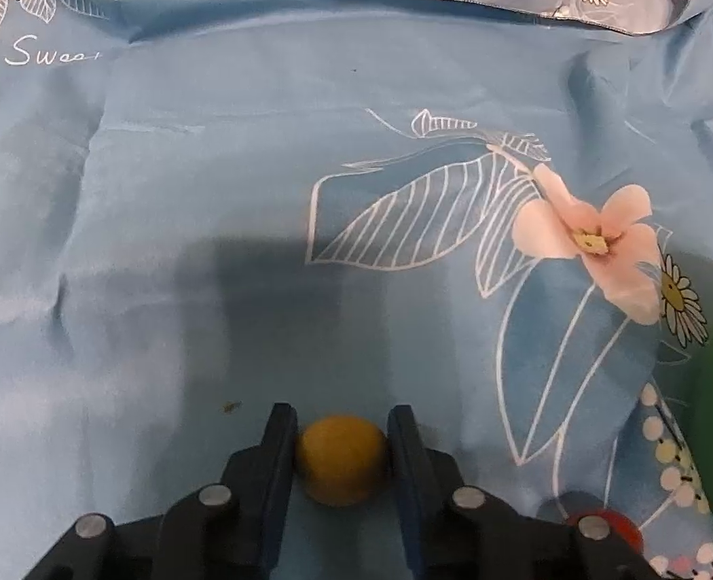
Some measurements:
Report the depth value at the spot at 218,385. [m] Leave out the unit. 0.125
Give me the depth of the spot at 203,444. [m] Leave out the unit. 0.116
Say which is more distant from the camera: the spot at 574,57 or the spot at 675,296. spot at 574,57
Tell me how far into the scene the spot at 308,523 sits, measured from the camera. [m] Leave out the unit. 0.107
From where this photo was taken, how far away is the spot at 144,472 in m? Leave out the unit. 0.107
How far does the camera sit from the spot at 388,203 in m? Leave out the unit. 0.142
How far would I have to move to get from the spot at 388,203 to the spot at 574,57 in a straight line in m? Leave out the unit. 0.344
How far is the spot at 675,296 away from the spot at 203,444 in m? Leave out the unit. 0.241
